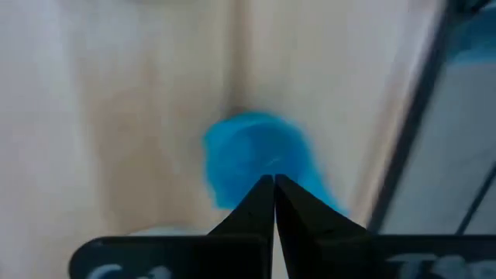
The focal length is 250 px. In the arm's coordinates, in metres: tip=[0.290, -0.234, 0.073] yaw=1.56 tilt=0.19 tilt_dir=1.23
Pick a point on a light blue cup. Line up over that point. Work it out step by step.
Light blue cup: pixel (256, 146)
Going straight down, the gripper lands at: (249, 135)
Gap right in the image: about 0.005 m
Gap up in the image: about -0.010 m
Image right, in the arm's axes = (cos(yaw), sin(yaw)) = (cos(1.56), sin(1.56)) = (0.011, 1.000)
Image up, in the arm's axes = (-sin(yaw), cos(yaw)) = (-1.000, 0.011)
Move = gap right * image right + gap up * image up = 0.005 * (0.011, 1.000) + (-0.010) * (-1.000, 0.011) = (0.010, 0.005) m
New position = tip + move = (0.290, -0.234) + (0.010, 0.005) = (0.300, -0.229) m
Length of the move = sqrt(0.010^2 + 0.005^2) = 0.011 m
Lined up before the move (within 0.02 m)? 0.011 < 0.02, so yes
